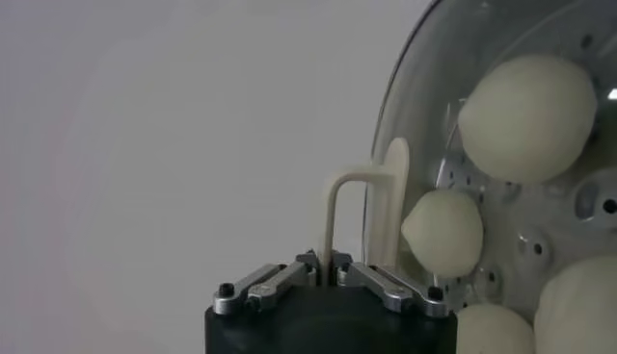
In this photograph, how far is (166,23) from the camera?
0.458 metres

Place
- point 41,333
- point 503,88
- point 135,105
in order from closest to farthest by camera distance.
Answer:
point 503,88
point 135,105
point 41,333

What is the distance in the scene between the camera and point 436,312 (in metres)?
0.146

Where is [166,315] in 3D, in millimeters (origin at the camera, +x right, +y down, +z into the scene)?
(-248, 235, 542)

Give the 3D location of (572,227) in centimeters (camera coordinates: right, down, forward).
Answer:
(14.5, 2.7, 17.4)

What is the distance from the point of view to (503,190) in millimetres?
229

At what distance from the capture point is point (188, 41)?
0.465 metres

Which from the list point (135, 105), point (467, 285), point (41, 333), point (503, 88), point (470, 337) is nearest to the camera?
point (503, 88)

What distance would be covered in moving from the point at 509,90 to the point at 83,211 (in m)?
0.589

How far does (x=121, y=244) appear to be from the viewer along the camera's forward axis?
519 millimetres

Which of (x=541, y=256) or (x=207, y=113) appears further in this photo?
(x=207, y=113)

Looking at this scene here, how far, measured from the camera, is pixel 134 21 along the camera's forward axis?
1.494 ft

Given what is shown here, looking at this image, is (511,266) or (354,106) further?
(354,106)

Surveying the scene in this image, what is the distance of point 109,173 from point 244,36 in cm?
30.1

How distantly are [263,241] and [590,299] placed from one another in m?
0.455

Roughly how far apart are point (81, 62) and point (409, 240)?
1.698 ft

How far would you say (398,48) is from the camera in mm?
483

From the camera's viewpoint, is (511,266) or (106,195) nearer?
(511,266)

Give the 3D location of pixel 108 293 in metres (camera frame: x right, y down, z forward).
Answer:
(-0.341, 0.196, 0.532)

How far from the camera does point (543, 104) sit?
0.533 feet

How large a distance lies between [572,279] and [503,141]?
0.079 m

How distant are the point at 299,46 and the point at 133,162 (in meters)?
0.313

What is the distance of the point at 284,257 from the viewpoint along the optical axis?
1.764 feet
